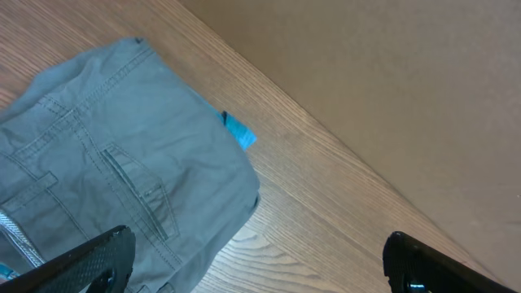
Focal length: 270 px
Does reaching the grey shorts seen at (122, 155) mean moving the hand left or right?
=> left
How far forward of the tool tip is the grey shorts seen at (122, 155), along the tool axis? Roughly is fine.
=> 19 centimetres
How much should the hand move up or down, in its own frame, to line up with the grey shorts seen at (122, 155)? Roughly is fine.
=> 6 centimetres down
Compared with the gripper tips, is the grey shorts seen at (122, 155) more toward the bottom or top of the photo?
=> top
